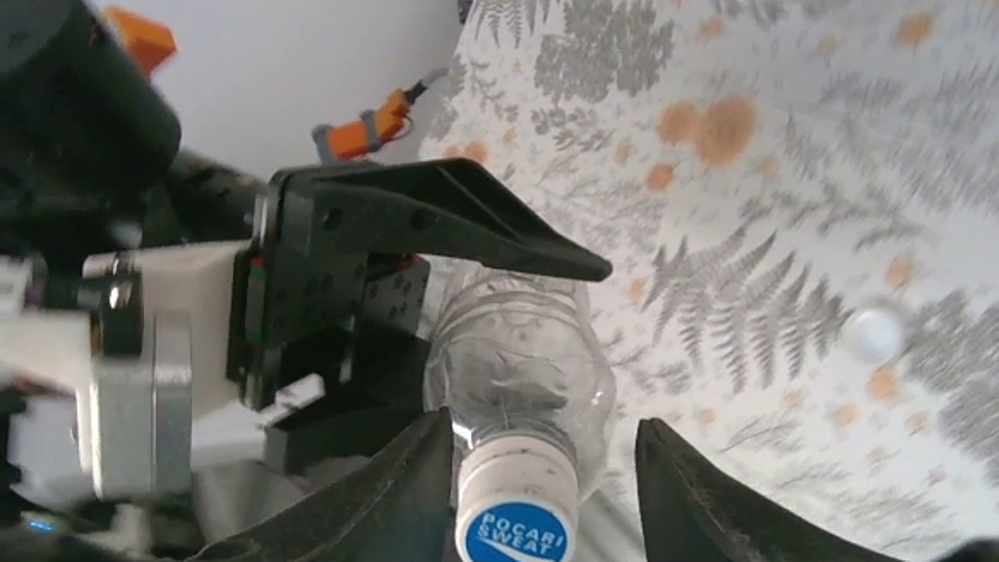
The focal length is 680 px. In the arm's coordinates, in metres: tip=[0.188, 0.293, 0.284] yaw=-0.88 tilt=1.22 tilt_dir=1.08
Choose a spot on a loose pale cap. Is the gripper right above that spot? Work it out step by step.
Loose pale cap: at (874, 333)
Going straight down, the gripper lands at: (946, 449)
Offset right in the image ~ -0.029 m
Offset up in the image ~ 0.063 m
Image right, in the arm's axes = (cos(yaw), sin(yaw)) = (cos(-0.88), sin(-0.88)) = (0.637, -0.771)
Image up, in the arm's axes = (-sin(yaw), cos(yaw)) = (0.771, 0.637)
Move = offset right * image right + offset up * image up = -0.029 * (0.637, -0.771) + 0.063 * (0.771, 0.637) = (0.030, 0.062) m
New position = tip + move = (0.188, 0.293) + (0.030, 0.062) = (0.218, 0.355) m
Length of the move = sqrt(0.030**2 + 0.062**2) = 0.069 m
Lined up (within 0.02 m)? 0.069 >= 0.02, so no
